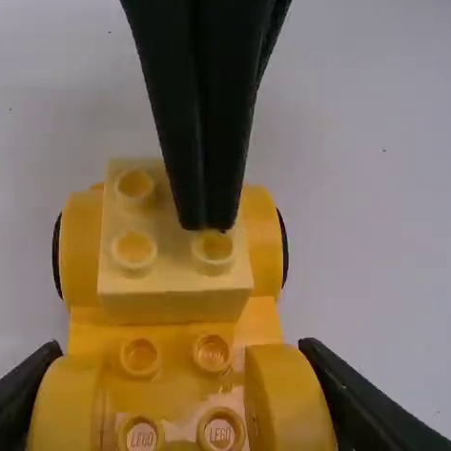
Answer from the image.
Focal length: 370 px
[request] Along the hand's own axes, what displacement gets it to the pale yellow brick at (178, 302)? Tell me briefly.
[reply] 0.001 m to the left, 0.023 m up and 0.005 m back from the fingertips.
